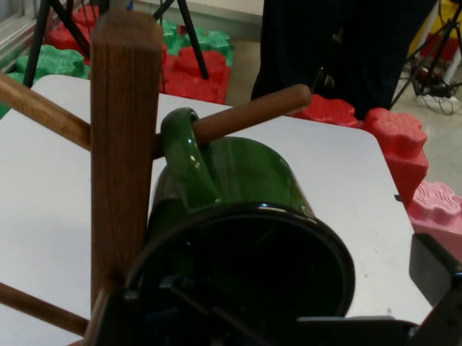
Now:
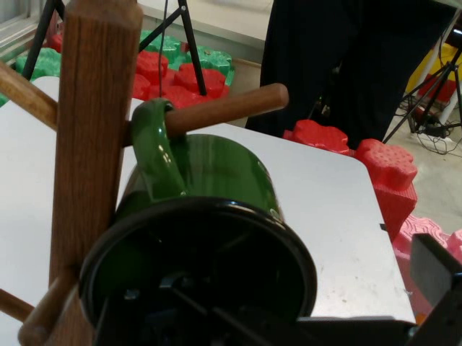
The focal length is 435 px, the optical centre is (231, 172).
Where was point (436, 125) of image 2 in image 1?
[440, 85]
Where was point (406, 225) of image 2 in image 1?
[419, 191]
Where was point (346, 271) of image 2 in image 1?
[365, 245]
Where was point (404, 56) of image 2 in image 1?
[406, 21]
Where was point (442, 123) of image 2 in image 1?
[447, 83]
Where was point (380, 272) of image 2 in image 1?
[399, 243]
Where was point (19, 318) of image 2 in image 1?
[64, 325]
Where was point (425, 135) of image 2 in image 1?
[430, 97]
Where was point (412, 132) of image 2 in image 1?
[417, 94]
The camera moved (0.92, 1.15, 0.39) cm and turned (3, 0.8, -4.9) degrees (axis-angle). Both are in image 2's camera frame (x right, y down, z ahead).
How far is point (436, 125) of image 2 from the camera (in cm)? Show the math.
Same point in image 1: (440, 85)
Lens distortion: small
Without the rotation = (440, 85) rotated by (-3, -0.8, 4.9) degrees = (437, 127)
Disparity in y = 127 - 125 = 2 px, too small to triangulate
Estimated depth ≈ 263.3 cm
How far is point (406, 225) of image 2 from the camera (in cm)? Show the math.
Same point in image 1: (419, 191)
Lens distortion: small
Without the rotation = (419, 191) rotated by (-3, -0.8, 4.9) degrees = (409, 229)
Disparity in y = 229 - 225 = 4 px, too small to triangulate
Estimated depth ≈ 106.6 cm
